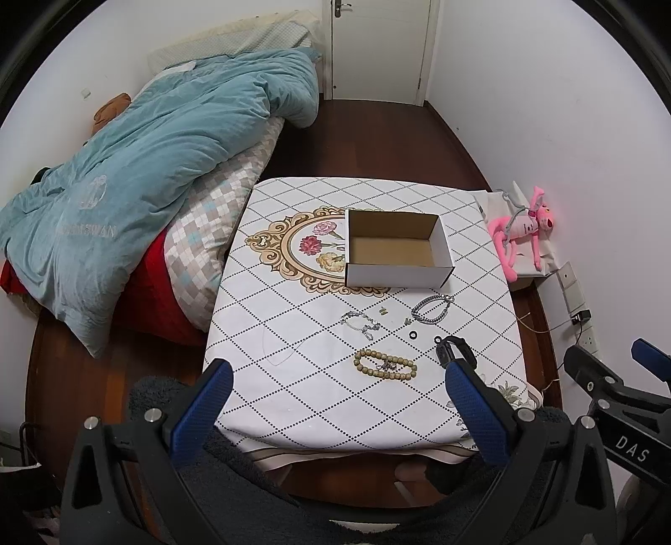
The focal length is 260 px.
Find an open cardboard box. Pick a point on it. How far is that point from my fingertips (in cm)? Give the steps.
Where the fingertips would meet: pixel (337, 352), depth: about 13.1 cm
Open cardboard box: pixel (396, 251), depth: about 48.7 cm
Ahead = object depth - fingertip depth = 48.7 - 13.1 = 35.6 cm
Right of the fingertips: about 11.4 cm
Down from the fingertips: about -9.9 cm
Total distance = sqrt(ahead^2 + right^2 + down^2) = sqrt(35.6^2 + 11.4^2 + (-9.9)^2) = 38.7 cm
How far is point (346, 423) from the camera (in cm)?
33.5
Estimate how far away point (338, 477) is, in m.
0.619
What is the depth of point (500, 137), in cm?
96.8
